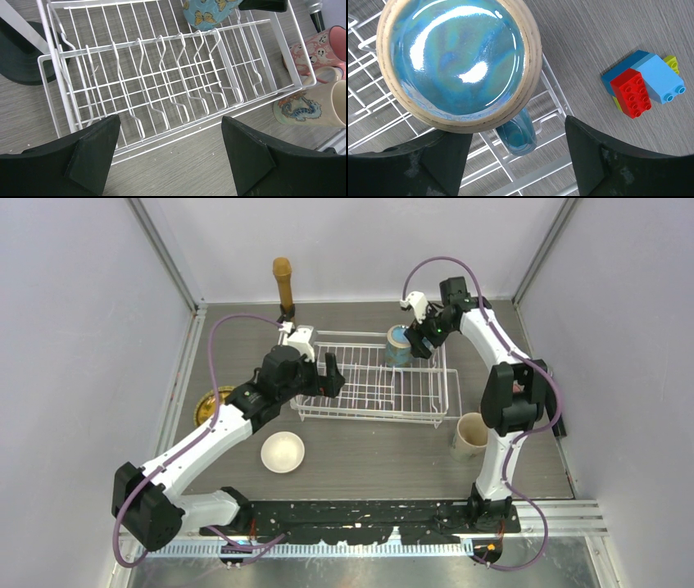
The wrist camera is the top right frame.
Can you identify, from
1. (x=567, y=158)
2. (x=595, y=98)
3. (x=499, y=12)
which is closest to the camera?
(x=499, y=12)

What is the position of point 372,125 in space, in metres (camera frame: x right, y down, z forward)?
(-0.216, 0.039, 0.253)

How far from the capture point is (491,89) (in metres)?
0.088

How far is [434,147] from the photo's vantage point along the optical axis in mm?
82

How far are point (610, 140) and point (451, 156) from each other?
0.087 m

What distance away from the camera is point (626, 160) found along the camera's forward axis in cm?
6.0

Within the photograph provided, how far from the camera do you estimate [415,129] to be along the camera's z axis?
25.8 cm

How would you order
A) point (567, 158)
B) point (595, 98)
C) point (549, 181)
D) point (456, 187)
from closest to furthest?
point (456, 187)
point (567, 158)
point (595, 98)
point (549, 181)

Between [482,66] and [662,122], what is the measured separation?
323 millimetres

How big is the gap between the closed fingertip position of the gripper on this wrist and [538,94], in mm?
111

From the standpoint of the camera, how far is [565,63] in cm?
25.0

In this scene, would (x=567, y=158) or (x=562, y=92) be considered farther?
(x=562, y=92)

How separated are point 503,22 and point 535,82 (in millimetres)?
34

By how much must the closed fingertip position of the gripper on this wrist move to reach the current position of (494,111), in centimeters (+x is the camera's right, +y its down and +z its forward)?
(-1.2, -1.0, -5.8)

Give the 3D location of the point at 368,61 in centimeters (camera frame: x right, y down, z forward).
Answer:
(-20.1, -4.8, 22.9)

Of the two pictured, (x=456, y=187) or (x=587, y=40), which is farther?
(x=587, y=40)

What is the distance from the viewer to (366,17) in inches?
8.43

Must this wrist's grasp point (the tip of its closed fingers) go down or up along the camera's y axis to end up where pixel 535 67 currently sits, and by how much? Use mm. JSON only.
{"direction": "up", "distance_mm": 33}

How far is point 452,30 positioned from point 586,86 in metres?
0.220

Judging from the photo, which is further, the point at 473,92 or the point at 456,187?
the point at 456,187

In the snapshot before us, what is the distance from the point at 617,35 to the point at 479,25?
23.1 cm

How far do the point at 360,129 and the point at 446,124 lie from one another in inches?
9.98

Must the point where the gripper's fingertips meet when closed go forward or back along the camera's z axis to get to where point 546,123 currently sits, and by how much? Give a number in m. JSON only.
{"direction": "forward", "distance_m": 0.121}

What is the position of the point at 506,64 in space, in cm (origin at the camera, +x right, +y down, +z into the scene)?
(-0.7, -1.6, 8.6)

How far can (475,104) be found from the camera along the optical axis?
0.295 ft

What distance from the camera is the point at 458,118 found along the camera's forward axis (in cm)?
9.3

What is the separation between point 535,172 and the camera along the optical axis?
0.569 ft
